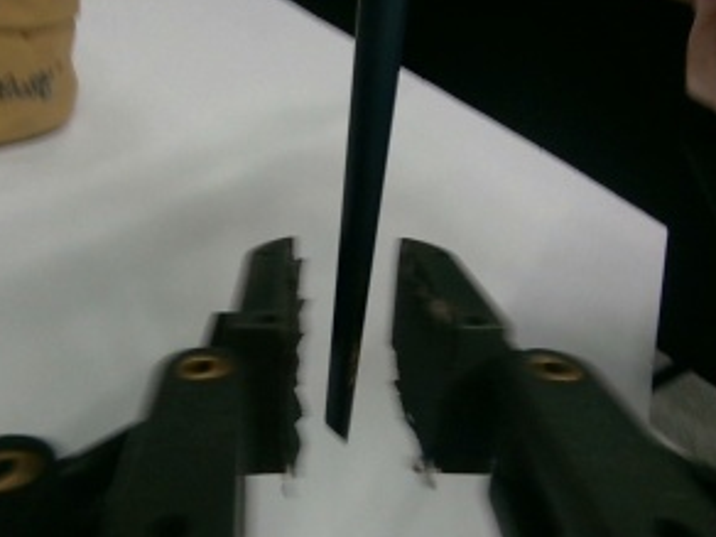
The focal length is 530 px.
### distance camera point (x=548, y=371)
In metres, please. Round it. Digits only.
0.07

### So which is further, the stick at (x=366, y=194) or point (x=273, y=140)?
point (x=273, y=140)

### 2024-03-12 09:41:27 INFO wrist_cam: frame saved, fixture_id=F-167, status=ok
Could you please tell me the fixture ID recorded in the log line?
F-167

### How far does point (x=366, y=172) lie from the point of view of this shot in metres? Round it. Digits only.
0.08

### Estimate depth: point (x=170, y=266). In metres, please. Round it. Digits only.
0.23

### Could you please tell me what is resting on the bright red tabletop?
The tabletop is actually white, not bright red.

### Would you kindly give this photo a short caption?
Dark stick between gripper jaws

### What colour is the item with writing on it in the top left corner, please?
It is tan.

